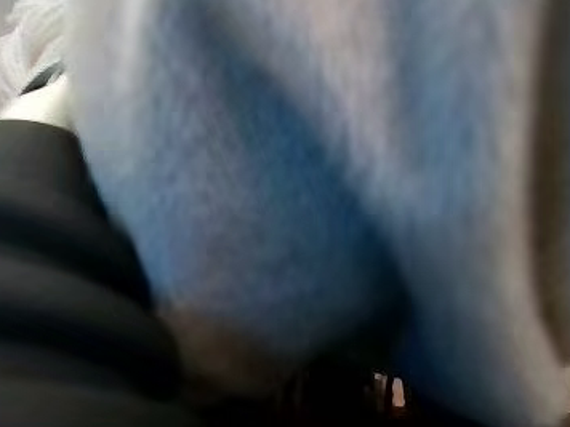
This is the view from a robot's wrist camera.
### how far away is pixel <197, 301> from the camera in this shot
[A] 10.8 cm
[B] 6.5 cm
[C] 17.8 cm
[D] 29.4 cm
B

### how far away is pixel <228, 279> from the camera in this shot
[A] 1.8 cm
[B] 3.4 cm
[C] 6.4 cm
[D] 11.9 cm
C

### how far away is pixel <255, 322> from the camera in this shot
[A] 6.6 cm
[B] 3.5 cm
A

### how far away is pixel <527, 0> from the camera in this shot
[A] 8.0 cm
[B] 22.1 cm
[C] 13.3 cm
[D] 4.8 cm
D

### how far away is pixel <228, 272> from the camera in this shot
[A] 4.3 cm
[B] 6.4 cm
B

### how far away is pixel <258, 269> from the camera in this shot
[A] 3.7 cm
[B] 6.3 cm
B

